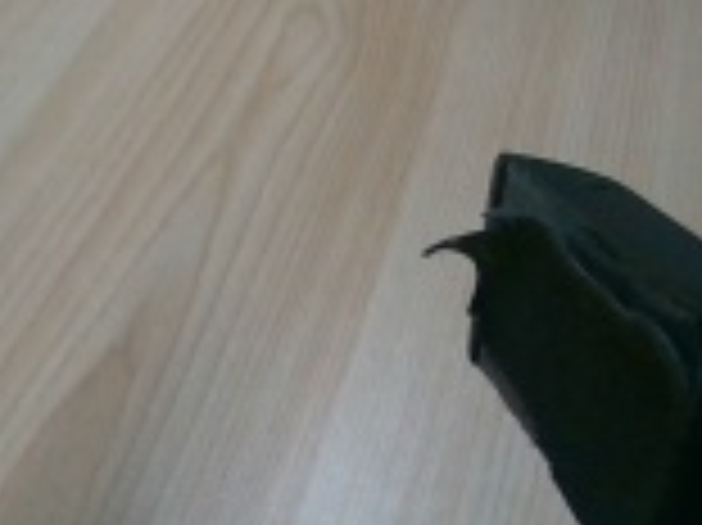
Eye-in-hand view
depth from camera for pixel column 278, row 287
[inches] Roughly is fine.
roughly 8 in
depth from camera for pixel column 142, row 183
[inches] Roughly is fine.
roughly 8 in
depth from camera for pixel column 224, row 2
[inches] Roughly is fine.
roughly 9 in
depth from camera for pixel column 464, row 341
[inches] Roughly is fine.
roughly 8 in
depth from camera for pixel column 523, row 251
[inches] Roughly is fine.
roughly 4 in
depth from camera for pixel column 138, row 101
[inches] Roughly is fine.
roughly 8 in
